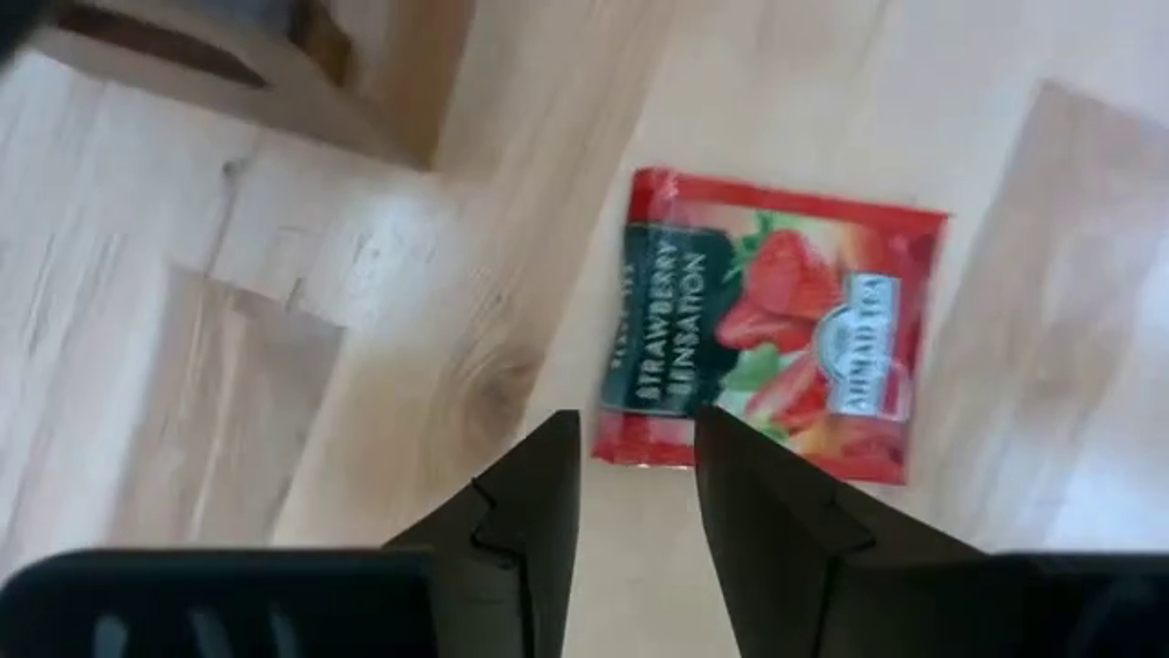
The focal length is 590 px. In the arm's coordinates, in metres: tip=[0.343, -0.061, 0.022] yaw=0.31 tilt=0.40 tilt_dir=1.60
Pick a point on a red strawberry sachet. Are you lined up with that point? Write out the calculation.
Red strawberry sachet: at (777, 276)
Where the gripper would land: (619, 422)
Gap right in the picture ≈ 0.036 m
Gap up in the picture ≈ 0.034 m
Picture right, in the arm's axes = (cos(yaw), sin(yaw)) = (cos(0.31), sin(0.31)) = (0.952, 0.305)
Picture up, in the arm's axes = (-sin(yaw), cos(yaw)) = (-0.305, 0.952)
Move = gap right · picture right + gap up · picture up = 0.036 · (0.952, 0.305) + 0.034 · (-0.305, 0.952) = (0.024, 0.043) m
Target = tip + move = (0.343, -0.061) + (0.024, 0.043) = (0.367, -0.018) m
Distance to move = √(0.024² + 0.043²) = 0.049 m
Lined up (within 0.02 m)? 0.049 ≥ 0.02, so no
